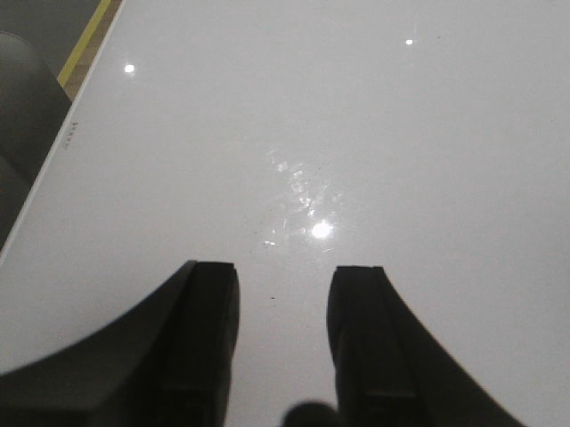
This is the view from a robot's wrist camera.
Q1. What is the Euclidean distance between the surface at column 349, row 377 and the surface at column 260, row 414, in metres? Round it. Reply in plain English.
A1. Straight-line distance, the surface at column 349, row 377 to the surface at column 260, row 414: 0.29 meters.

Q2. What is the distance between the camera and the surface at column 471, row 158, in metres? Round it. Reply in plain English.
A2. The photo places the surface at column 471, row 158 at a depth of 0.45 meters.

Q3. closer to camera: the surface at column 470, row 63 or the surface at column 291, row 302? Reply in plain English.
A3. Looking at the surface at column 470, row 63 and the surface at column 291, row 302, the camera sits closer to the surface at column 291, row 302.

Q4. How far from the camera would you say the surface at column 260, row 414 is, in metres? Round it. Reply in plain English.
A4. Relative to the camera, the surface at column 260, row 414 sits at a depth of 0.34 meters.

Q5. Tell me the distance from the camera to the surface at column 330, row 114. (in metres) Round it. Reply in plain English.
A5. The photo places the surface at column 330, row 114 at a depth of 0.51 meters.

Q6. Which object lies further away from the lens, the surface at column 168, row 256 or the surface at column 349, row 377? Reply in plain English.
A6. Between the surface at column 349, row 377 and the surface at column 168, row 256, the one that lies farther from the camera is the surface at column 168, row 256.

